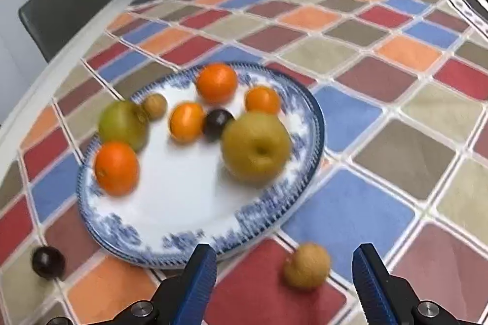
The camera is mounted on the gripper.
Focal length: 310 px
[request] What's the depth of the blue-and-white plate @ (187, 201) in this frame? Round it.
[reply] about 21cm
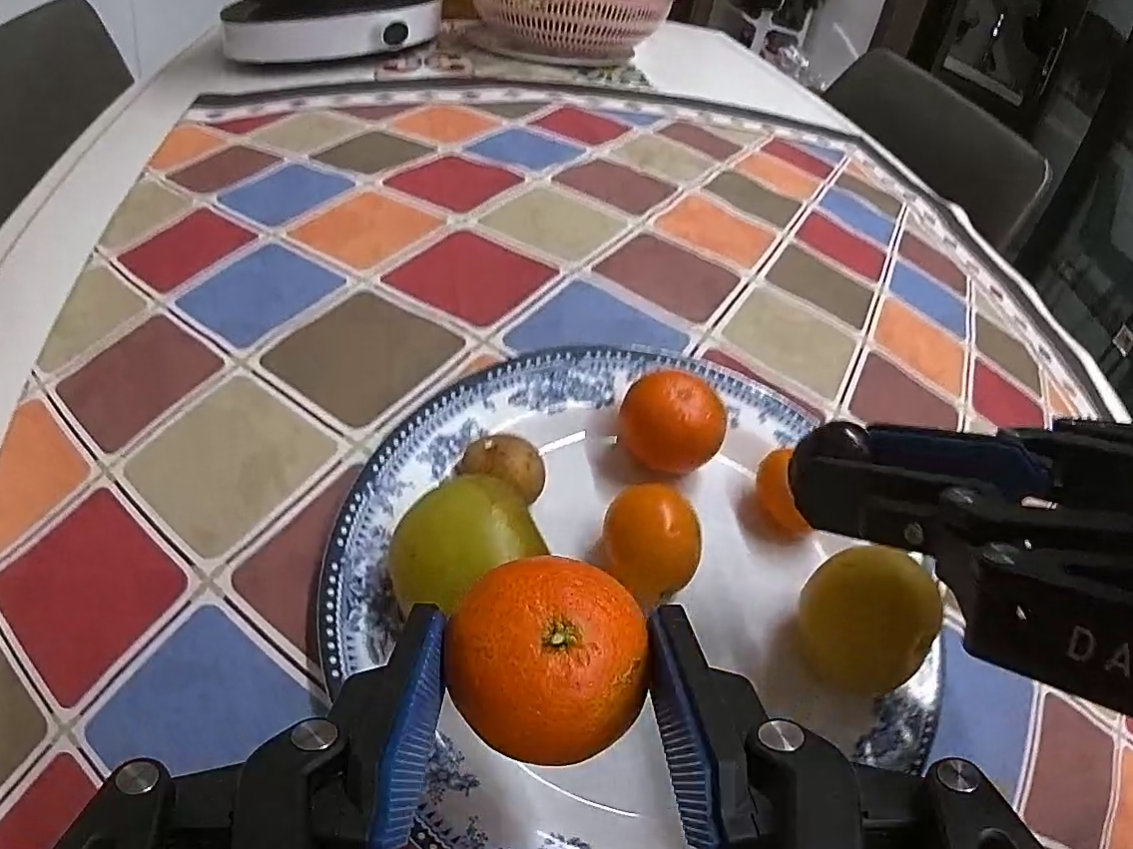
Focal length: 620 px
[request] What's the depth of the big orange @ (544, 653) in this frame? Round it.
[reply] about 10cm
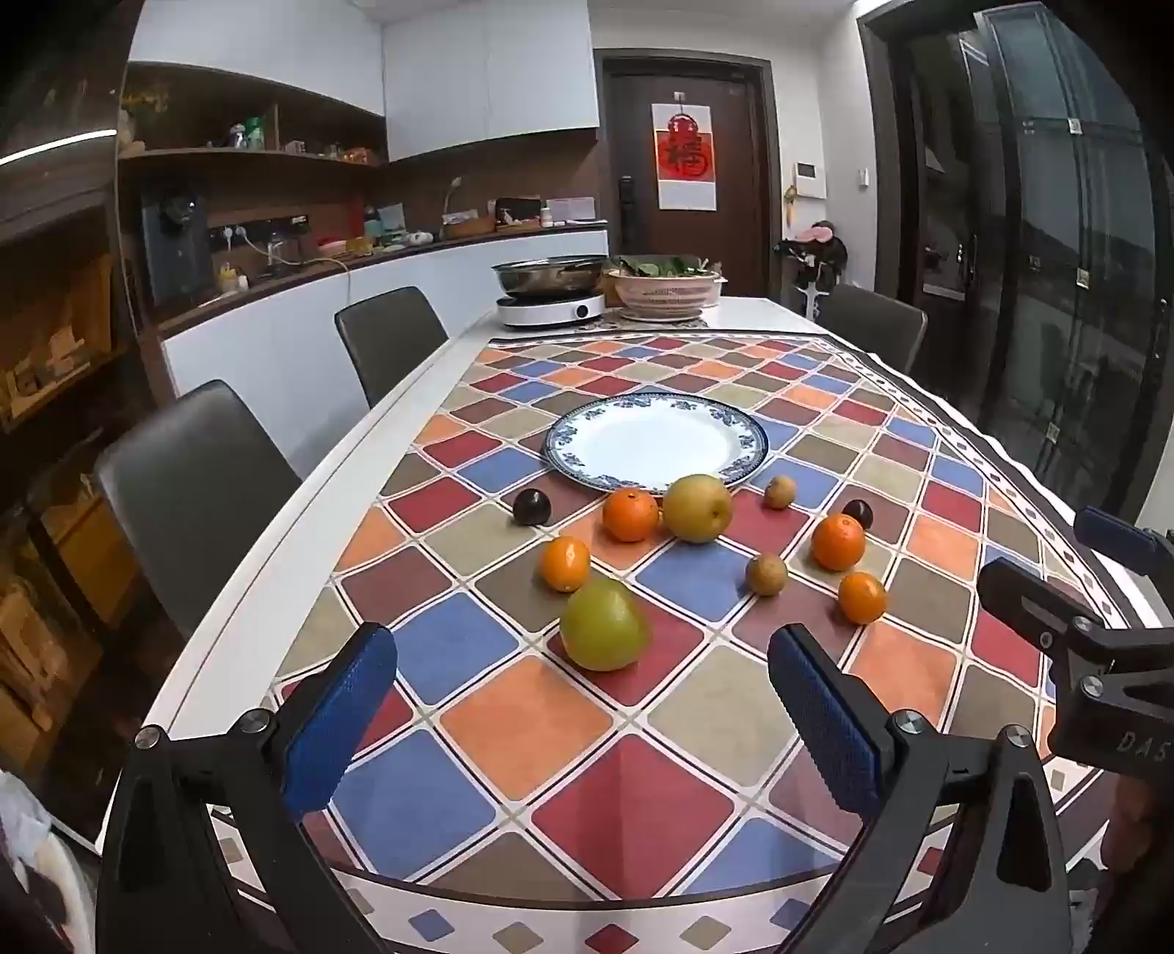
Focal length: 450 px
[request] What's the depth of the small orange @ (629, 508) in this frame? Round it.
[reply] about 31cm
